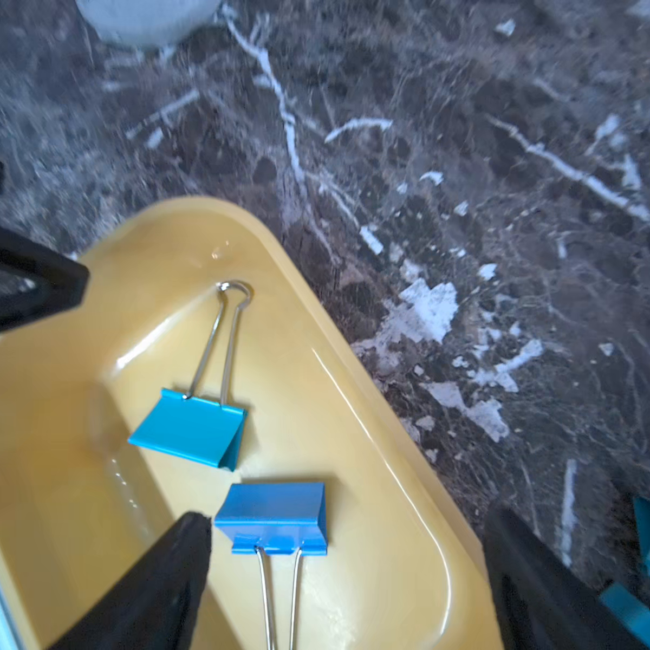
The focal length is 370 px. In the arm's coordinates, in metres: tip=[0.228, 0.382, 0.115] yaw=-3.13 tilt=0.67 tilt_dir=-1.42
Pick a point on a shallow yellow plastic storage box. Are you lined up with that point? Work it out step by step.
Shallow yellow plastic storage box: at (72, 497)
Where the gripper would land if lowered vertically: (363, 469)
Error right in the image ~ -0.143 m
Error up in the image ~ -0.012 m
Image right, in the arm's axes = (cos(yaw), sin(yaw)) = (cos(-3.13), sin(-3.13)) = (-1.000, -0.012)
Image up, in the arm's axes = (-sin(yaw), cos(yaw)) = (0.012, -1.000)
Move = error right * image right + error up * image up = -0.143 * (-1.000, -0.012) + (-0.012) * (0.012, -1.000) = (0.143, 0.014) m
Target = tip + move = (0.228, 0.382) + (0.143, 0.014) = (0.371, 0.396) m
Length of the move = sqrt(0.143**2 + 0.014**2) = 0.144 m
Lined up (within 0.02 m)? 0.144 >= 0.02, so no
